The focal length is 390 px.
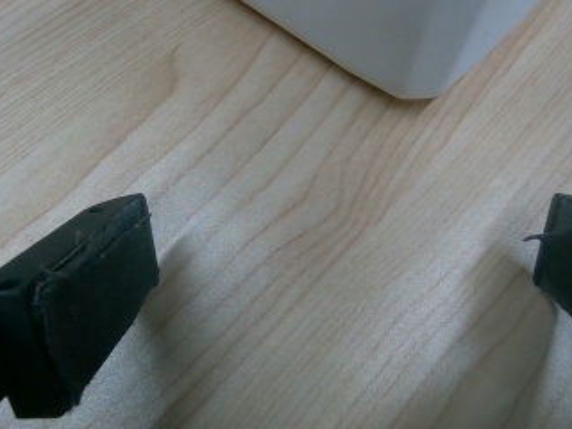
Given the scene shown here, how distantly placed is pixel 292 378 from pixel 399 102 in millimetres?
82

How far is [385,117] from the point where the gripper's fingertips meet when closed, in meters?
0.032

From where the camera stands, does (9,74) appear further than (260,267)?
Yes

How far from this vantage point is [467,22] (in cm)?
8.2

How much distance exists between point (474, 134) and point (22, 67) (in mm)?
139

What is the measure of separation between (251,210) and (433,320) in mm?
53

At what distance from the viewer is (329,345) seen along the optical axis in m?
0.089

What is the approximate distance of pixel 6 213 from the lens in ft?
0.351

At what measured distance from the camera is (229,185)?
106 millimetres

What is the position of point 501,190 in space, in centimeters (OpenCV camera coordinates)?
(5.9, -0.7, 10.1)

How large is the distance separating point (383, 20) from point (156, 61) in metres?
0.072

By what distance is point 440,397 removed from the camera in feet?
0.273

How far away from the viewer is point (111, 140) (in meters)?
0.114

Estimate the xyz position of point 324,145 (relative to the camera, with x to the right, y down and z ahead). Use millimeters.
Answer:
(11, -20, 110)

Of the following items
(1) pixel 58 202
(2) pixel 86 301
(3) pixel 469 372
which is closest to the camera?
(2) pixel 86 301

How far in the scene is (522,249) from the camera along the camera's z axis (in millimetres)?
95

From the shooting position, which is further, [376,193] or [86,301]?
[376,193]

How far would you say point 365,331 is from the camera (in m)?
0.090

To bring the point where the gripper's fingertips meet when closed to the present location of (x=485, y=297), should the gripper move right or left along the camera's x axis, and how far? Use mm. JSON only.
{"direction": "right", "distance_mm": 30}

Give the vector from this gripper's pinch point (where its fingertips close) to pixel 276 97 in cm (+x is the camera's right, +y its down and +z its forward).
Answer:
(-2.2, -3.7, 0.7)

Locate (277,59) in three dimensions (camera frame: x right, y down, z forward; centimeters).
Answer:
(-0.2, -4.9, 12.2)

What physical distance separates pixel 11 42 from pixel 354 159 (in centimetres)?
11.6

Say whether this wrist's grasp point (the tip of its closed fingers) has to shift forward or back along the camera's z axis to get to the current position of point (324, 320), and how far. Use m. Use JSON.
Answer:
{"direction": "back", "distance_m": 0.019}

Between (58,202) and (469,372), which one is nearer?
(469,372)

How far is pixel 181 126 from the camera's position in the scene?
11.5cm

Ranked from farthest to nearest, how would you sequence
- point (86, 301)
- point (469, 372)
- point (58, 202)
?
point (58, 202)
point (469, 372)
point (86, 301)

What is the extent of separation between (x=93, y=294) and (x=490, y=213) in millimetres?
93
